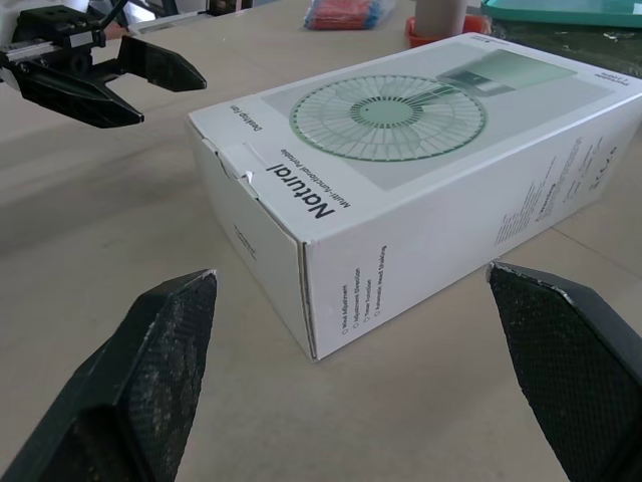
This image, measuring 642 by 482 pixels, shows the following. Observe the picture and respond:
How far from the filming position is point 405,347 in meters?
0.207

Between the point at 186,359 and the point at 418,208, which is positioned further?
the point at 418,208

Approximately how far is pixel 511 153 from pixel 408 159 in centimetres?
5.1

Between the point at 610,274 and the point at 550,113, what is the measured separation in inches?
4.03

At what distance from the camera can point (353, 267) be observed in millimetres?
177

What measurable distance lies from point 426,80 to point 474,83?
3.0 centimetres

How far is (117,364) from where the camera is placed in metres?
0.060

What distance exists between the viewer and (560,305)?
73mm

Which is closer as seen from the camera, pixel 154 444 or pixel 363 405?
pixel 154 444

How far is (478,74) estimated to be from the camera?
25.8cm

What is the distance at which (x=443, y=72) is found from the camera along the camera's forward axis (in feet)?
0.870

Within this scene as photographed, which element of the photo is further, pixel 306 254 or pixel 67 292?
pixel 67 292

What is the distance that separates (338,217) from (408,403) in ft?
0.310

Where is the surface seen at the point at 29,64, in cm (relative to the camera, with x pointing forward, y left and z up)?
(24.1, 18.1, 11.0)

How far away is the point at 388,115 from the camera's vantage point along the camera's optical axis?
0.741 ft

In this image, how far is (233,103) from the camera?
247 millimetres

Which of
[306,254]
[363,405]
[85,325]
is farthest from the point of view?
[85,325]

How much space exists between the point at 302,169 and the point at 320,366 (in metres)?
0.099

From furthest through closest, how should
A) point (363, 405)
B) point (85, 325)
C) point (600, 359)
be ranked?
point (85, 325)
point (363, 405)
point (600, 359)

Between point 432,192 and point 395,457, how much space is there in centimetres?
11.6

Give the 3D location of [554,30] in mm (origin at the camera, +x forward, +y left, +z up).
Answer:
(387, -227, 210)

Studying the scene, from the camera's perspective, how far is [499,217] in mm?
223

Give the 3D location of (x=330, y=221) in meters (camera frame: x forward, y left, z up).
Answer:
(0.162, -0.003, 0.009)
